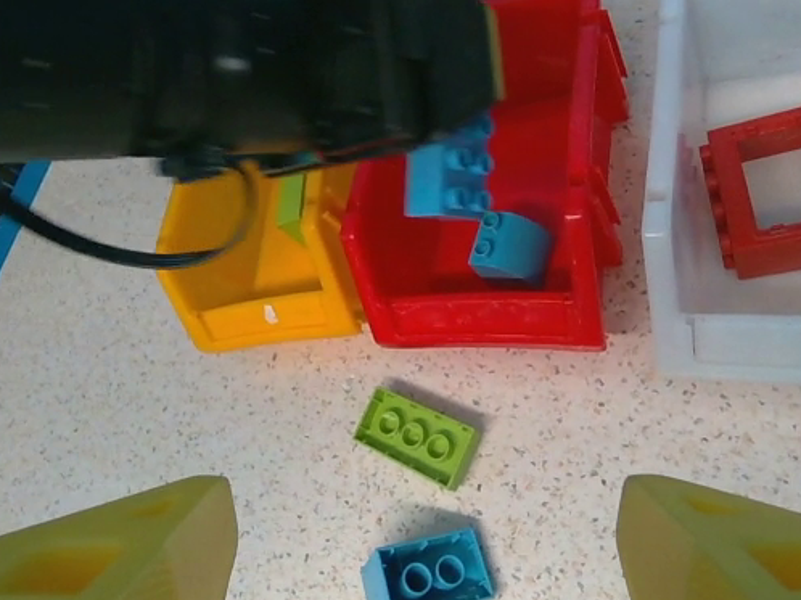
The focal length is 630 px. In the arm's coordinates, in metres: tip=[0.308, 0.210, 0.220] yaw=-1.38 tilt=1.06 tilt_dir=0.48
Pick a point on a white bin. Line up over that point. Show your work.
White bin: pixel (671, 123)
Spot straight below the gripper: (663, 589)
Offset right in the picture ≈ 0.049 m
Offset up in the picture ≈ 0.162 m
Picture right, in the arm's axes = (cos(yaw), sin(yaw)) = (cos(-1.38), sin(-1.38)) = (0.190, -0.982)
Picture up, in the arm's axes = (-sin(yaw), cos(yaw)) = (0.982, 0.190)
Move = offset right × picture right + offset up × picture up = 0.049 × (0.190, -0.982) + 0.162 × (0.982, 0.190) = (0.168, -0.017) m
New position = tip + move = (0.308, 0.210) + (0.168, -0.017) = (0.476, 0.193) m
Distance to move = √(0.168² + (-0.017)²) = 0.169 m
Lined up before moving (within 0.02 m)? 0.169 ≥ 0.02, so no
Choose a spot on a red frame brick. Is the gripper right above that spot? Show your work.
Red frame brick: pixel (792, 187)
Spot straight below the gripper: (663, 589)
Offset right in the picture ≈ 0.092 m
Offset up in the picture ≈ 0.166 m
Picture right, in the arm's axes = (cos(yaw), sin(yaw)) = (cos(-1.38), sin(-1.38)) = (0.190, -0.982)
Picture up, in the arm's axes = (-sin(yaw), cos(yaw)) = (0.982, 0.190)
Move = offset right × picture right + offset up × picture up = 0.092 × (0.190, -0.982) + 0.166 × (0.982, 0.190) = (0.180, -0.059) m
New position = tip + move = (0.308, 0.210) + (0.180, -0.059) = (0.488, 0.151) m
Distance to move = √(0.180² + (-0.059)²) = 0.189 m
Lined up (within 0.02 m)? 0.189 ≥ 0.02, so no
